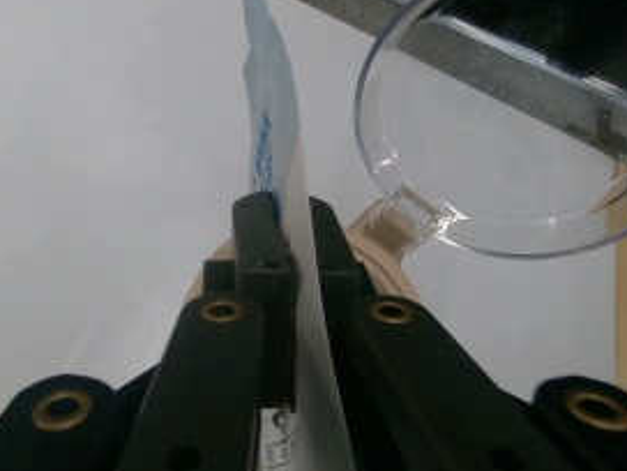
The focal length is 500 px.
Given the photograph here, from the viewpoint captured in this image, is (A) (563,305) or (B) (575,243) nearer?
(B) (575,243)

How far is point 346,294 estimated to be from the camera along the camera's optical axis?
0.090 m

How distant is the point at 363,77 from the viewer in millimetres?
141

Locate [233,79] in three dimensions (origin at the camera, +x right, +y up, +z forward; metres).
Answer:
(-0.049, 0.094, 0.300)

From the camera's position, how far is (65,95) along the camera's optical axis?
25.4cm

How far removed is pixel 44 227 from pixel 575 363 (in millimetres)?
297

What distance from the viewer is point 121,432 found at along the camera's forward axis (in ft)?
0.191

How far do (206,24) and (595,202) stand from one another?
0.828ft

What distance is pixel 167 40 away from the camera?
0.294 meters

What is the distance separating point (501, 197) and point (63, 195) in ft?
0.634

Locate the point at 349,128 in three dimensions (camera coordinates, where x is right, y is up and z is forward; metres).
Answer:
(0.021, 0.066, 0.318)

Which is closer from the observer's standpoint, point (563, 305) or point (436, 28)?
point (436, 28)

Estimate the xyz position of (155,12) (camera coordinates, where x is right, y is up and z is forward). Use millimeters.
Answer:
(-98, 138, 300)

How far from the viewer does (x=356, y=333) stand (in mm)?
77

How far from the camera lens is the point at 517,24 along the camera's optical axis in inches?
5.26

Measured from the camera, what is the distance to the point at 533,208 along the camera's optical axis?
0.494ft

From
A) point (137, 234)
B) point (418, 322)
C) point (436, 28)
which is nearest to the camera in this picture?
point (418, 322)

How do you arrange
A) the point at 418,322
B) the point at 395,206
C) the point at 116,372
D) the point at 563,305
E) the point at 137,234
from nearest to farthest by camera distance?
the point at 418,322
the point at 395,206
the point at 116,372
the point at 137,234
the point at 563,305

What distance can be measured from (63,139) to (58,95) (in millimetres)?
28

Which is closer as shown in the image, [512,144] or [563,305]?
[512,144]

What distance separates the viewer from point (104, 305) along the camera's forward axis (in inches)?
8.57

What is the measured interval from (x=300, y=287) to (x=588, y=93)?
0.316ft

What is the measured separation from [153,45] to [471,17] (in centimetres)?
21.4
